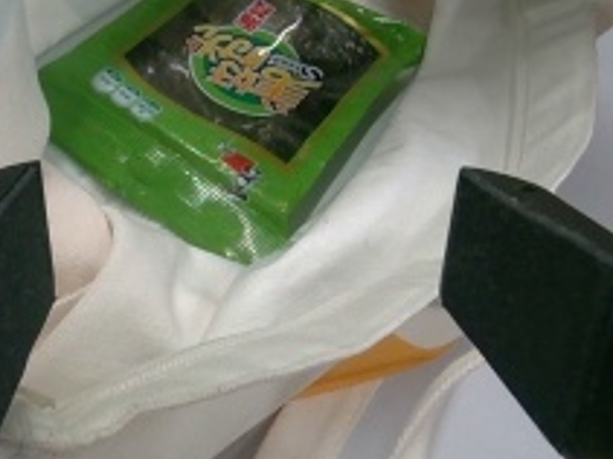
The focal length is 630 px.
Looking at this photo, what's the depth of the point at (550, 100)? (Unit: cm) 25.8
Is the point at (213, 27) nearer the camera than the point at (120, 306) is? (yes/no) no
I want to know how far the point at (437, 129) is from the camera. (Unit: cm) 26.2
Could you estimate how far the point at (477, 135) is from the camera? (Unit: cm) 26.5
